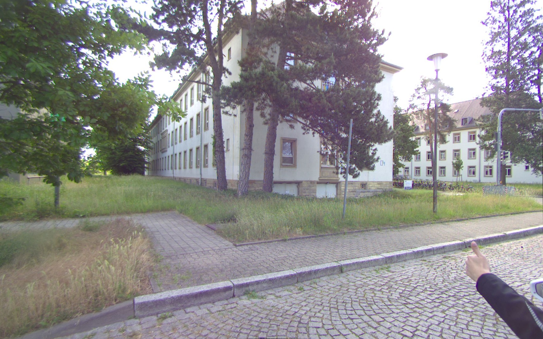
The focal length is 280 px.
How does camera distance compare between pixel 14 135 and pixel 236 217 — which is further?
pixel 236 217

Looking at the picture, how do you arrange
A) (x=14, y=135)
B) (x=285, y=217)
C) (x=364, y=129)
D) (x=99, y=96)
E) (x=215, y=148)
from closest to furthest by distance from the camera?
(x=14, y=135)
(x=99, y=96)
(x=285, y=217)
(x=364, y=129)
(x=215, y=148)

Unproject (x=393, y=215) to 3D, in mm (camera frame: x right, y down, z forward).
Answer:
(3821, 1361, 8847)

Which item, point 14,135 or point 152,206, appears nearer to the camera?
point 14,135

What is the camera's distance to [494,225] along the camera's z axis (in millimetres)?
8516

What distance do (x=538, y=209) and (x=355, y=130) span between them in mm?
8754

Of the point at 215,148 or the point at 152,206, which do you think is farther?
the point at 215,148

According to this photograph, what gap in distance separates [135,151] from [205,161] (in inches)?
991

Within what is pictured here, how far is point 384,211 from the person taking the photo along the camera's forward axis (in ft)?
28.8

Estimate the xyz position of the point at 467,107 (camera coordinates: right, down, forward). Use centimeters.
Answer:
(4394, -1388, 6298)

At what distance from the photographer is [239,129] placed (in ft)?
65.2

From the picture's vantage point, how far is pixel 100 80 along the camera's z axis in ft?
15.5

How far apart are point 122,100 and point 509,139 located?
38.7 metres

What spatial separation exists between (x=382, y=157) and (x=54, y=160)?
26957mm

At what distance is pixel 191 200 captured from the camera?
10.8m

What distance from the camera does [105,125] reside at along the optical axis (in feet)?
17.1

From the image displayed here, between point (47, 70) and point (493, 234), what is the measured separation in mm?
10146

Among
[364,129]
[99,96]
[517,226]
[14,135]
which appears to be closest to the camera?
[14,135]

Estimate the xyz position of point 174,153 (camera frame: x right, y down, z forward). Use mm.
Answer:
(-14325, -2557, 40197)

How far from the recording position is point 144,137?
48458 millimetres

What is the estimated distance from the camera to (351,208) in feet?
29.3

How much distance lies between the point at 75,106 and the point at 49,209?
632 cm

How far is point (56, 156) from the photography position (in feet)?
16.5
